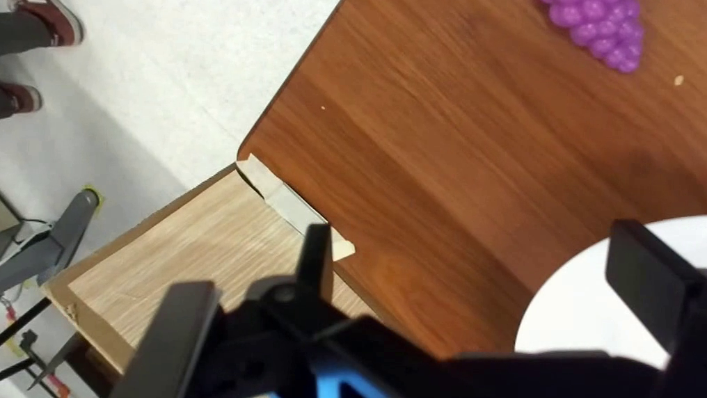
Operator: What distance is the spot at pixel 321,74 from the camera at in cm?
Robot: 37.6cm
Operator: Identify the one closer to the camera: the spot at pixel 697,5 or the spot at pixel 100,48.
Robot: the spot at pixel 697,5
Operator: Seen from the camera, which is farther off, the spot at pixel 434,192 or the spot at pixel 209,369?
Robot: the spot at pixel 434,192
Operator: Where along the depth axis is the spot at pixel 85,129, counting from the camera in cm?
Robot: 187.3cm
